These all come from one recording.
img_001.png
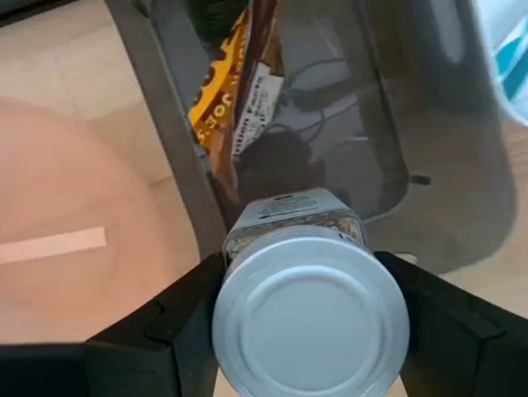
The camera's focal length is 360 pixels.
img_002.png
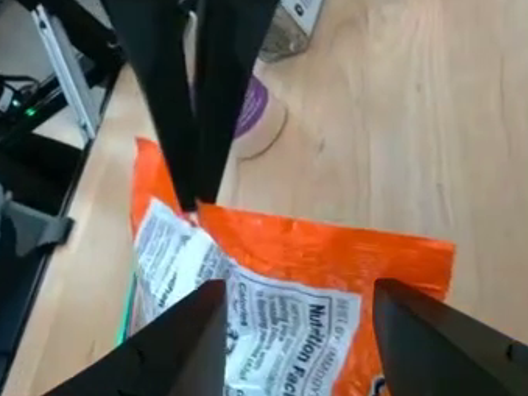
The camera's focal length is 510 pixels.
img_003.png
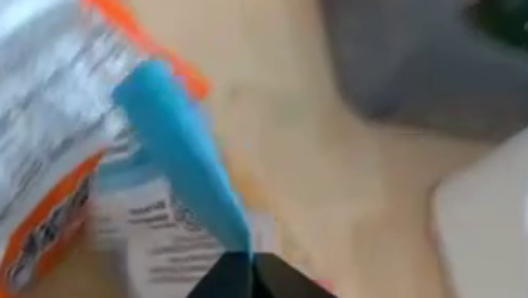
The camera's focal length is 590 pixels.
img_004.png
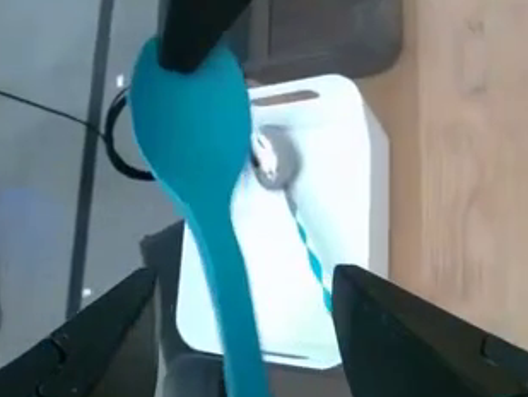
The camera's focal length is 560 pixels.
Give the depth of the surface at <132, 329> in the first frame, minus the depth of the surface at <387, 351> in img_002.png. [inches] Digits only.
-1.4

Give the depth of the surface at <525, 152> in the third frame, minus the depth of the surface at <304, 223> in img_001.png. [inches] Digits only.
7.5

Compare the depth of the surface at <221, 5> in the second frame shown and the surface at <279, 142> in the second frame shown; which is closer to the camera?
surface at <221, 5> in the second frame shown

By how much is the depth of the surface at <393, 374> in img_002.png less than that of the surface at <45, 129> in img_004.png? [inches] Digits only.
76.2

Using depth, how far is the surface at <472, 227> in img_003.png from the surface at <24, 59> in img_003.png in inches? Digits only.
8.9

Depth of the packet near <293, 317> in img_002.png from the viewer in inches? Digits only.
4.7

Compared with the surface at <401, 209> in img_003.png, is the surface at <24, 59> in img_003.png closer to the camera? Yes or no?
Yes.

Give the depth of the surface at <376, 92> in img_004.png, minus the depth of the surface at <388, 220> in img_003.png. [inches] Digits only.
5.6

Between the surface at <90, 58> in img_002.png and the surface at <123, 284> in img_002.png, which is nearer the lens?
surface at <123, 284> in img_002.png

